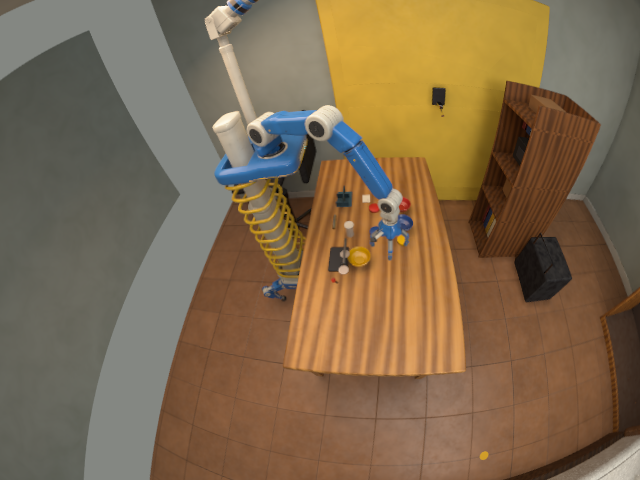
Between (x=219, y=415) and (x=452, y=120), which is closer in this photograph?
(x=219, y=415)

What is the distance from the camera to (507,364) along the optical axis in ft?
4.096

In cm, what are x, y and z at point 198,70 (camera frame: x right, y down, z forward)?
(-100.3, -139.9, 154.9)

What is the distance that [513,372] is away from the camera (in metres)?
1.198

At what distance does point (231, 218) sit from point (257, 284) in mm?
969

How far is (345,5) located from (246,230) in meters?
2.180

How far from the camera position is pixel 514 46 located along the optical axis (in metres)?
0.963

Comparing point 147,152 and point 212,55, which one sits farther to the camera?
point 147,152

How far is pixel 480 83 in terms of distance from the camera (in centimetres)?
128.4

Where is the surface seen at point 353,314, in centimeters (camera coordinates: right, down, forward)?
(14.4, 31.9, 102.9)

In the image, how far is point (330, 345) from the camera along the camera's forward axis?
0.962 m

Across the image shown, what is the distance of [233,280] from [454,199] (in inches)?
89.17

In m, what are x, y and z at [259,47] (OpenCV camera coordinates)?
(-0.445, -1.417, 1.412)

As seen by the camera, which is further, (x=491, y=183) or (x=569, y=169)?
(x=491, y=183)

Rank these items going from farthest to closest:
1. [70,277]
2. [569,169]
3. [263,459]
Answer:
[70,277] > [263,459] > [569,169]

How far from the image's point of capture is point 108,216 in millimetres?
2034

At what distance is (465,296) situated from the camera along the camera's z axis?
1.645 m

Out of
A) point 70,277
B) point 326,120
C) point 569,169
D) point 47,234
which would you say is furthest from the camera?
point 70,277

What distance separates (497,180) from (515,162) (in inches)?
11.67

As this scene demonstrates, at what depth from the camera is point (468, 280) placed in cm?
171.6

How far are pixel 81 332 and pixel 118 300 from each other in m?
0.624

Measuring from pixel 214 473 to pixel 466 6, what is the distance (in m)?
3.582

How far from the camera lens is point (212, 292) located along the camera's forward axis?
6.867 feet
